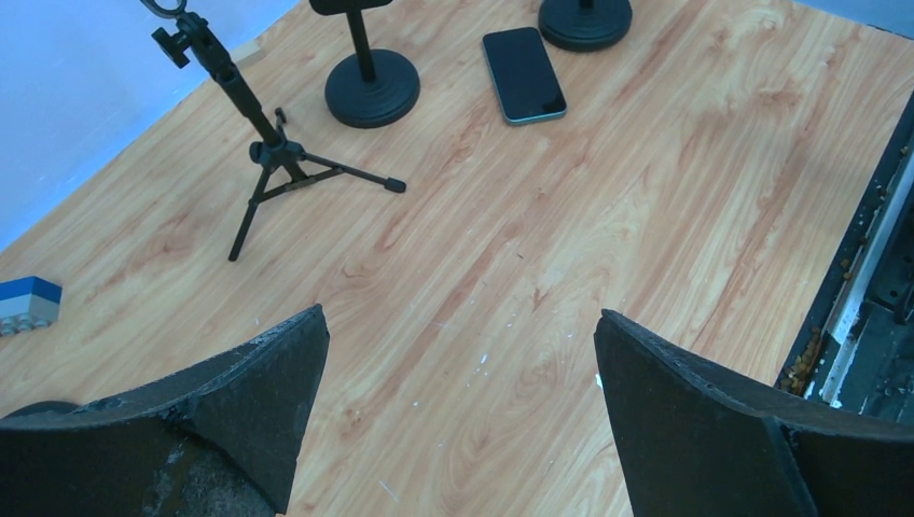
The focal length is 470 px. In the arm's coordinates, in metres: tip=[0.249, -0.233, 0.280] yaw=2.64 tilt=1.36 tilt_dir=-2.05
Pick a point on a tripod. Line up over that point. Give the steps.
Tripod: pixel (277, 153)
Spot straight below the gripper: (496, 428)
Gap right in the picture ≈ -0.195 m
Gap up in the picture ≈ 0.234 m
Picture right, in the arm's axes = (cos(yaw), sin(yaw)) = (cos(2.64), sin(2.64)) = (-0.877, 0.481)
Picture up, in the arm's axes = (-sin(yaw), cos(yaw)) = (-0.481, -0.877)
Move = gap right × picture right + gap up × picture up = -0.195 × (-0.877, 0.481) + 0.234 × (-0.481, -0.877) = (0.058, -0.299) m
Target = tip + move = (0.249, -0.233) + (0.058, -0.299) = (0.307, -0.532) m
Distance to move = √(0.058² + (-0.299)²) = 0.305 m
Lined up before moving (within 0.02 m)? 0.305 ≥ 0.02, so no
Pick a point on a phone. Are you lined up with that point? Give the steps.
Phone: pixel (528, 91)
Spot straight below the gripper: (496, 428)
Gap right in the picture ≈ 0.046 m
Gap up in the picture ≈ 0.361 m
Picture right, in the arm's axes = (cos(yaw), sin(yaw)) = (cos(2.64), sin(2.64)) = (-0.877, 0.481)
Picture up, in the arm's axes = (-sin(yaw), cos(yaw)) = (-0.481, -0.877)
Move = gap right × picture right + gap up × picture up = 0.046 × (-0.877, 0.481) + 0.361 × (-0.481, -0.877) = (-0.214, -0.294) m
Target = tip + move = (0.249, -0.233) + (-0.214, -0.294) = (0.035, -0.527) m
Distance to move = √((-0.214)² + (-0.294)²) = 0.364 m
Lined up (within 0.02 m)? 0.364 ≥ 0.02, so no
